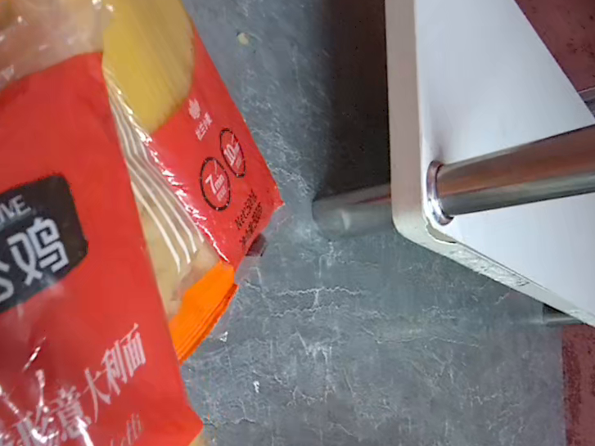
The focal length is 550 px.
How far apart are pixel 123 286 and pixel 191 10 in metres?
0.177

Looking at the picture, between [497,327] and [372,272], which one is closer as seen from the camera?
[372,272]

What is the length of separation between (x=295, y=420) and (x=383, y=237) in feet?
0.517

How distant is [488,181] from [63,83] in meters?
0.217

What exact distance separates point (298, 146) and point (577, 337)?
0.609 metres

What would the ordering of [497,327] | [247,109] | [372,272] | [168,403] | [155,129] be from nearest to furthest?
[168,403] → [155,129] → [247,109] → [372,272] → [497,327]

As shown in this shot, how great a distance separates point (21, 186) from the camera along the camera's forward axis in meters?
0.117

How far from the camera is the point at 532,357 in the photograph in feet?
2.181

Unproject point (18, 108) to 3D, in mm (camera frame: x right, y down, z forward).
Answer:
(-65, -26, 122)

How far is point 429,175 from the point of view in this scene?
0.311m

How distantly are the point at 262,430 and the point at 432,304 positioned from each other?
230 mm

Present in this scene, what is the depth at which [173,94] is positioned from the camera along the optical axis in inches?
8.54

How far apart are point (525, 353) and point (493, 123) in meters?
0.311

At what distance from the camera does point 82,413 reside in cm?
12.6

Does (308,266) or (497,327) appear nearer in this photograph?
(308,266)

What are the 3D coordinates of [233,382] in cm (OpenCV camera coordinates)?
(-3.0, 7.1, 26.1)

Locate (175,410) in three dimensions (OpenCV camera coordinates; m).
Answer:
(-0.036, 0.053, 0.160)

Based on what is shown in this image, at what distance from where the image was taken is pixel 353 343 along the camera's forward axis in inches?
14.22

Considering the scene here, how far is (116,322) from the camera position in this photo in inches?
5.52

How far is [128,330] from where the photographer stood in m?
0.144

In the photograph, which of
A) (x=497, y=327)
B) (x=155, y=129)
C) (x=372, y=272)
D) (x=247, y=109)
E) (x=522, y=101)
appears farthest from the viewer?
(x=497, y=327)

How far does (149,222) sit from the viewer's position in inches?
6.82

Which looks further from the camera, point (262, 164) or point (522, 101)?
point (522, 101)
